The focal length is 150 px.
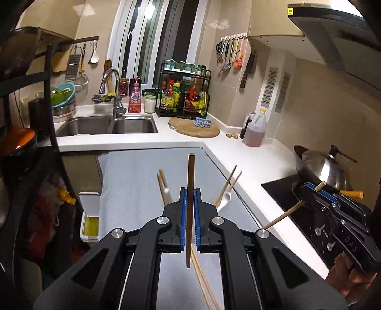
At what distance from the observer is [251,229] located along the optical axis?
1.355 ft

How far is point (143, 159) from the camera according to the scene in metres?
0.646

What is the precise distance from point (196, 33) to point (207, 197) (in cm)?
131.5

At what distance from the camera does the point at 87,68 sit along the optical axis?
0.772 meters

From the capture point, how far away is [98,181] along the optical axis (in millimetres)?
708

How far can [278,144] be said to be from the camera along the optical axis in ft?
3.056

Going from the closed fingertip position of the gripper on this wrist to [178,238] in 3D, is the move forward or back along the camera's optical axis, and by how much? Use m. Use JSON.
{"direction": "back", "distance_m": 0.063}

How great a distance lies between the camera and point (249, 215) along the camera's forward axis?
18.22 inches

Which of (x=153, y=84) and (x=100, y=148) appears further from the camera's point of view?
(x=153, y=84)

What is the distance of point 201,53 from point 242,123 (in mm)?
713

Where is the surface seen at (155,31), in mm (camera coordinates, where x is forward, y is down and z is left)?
(881, -1049, 295)

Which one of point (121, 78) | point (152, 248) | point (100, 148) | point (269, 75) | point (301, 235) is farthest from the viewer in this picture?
point (121, 78)

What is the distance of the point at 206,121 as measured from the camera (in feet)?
3.254

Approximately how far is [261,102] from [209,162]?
60.5cm

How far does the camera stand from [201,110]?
1.155 meters

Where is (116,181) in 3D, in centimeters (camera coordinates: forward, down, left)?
(49.8, 10.1, 28.2)

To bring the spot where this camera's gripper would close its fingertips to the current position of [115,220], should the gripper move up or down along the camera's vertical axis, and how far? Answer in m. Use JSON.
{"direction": "down", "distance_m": 0.160}

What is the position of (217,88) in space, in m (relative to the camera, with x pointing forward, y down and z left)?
(1.024, -0.505, -0.204)

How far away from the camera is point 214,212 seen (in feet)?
0.286

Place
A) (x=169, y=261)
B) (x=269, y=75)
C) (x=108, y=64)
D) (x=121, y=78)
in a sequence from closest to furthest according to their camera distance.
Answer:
(x=169, y=261)
(x=269, y=75)
(x=108, y=64)
(x=121, y=78)

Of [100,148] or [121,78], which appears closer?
[100,148]

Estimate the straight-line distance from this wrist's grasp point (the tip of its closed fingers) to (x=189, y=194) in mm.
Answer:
16

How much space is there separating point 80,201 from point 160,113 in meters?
0.864

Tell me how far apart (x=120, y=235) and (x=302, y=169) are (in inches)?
23.28

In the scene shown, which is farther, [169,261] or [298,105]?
[298,105]

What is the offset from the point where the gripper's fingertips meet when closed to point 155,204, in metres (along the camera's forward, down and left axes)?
(0.322, 0.126, 0.117)

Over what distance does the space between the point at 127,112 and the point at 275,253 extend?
120.4 centimetres
